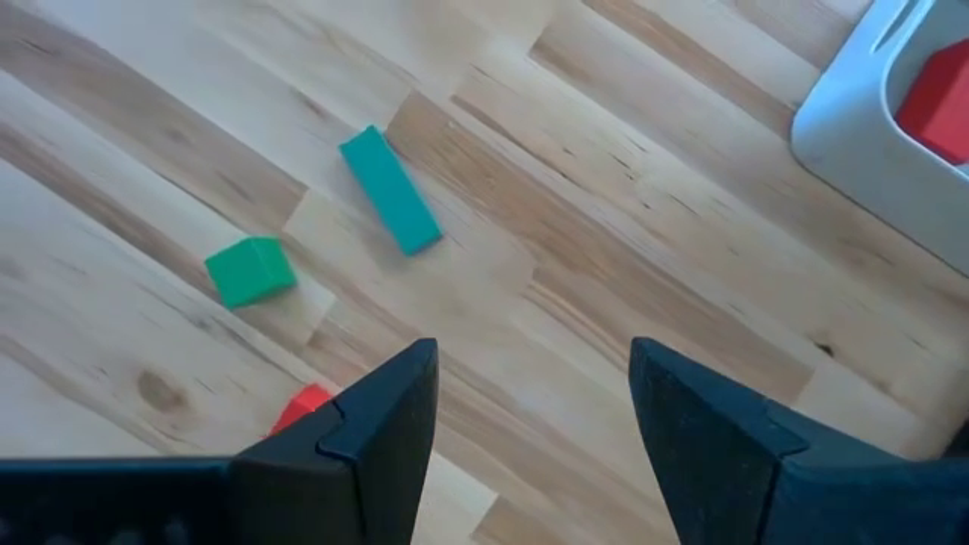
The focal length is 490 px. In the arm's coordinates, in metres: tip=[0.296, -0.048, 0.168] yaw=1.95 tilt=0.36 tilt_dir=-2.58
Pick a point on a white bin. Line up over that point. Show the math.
White bin: pixel (863, 123)
Going straight down, the gripper lands at: (532, 303)
Error right in the image ≈ 0.147 m
Error up in the image ≈ 0.086 m
Image right, in the arm's axes = (cos(yaw), sin(yaw)) = (cos(1.95), sin(1.95)) = (-0.370, 0.929)
Image up, in the arm's axes = (-sin(yaw), cos(yaw)) = (-0.929, -0.370)
Move = error right × image right + error up × image up = 0.147 × (-0.370, 0.929) + 0.086 × (-0.929, -0.370) = (-0.134, 0.105) m
New position = tip + move = (0.296, -0.048) + (-0.134, 0.105) = (0.162, 0.057) m
Distance to move = √((-0.134)² + 0.105²) = 0.170 m
Already lined up (within 0.02 m)? 0.170 ≥ 0.02, so no
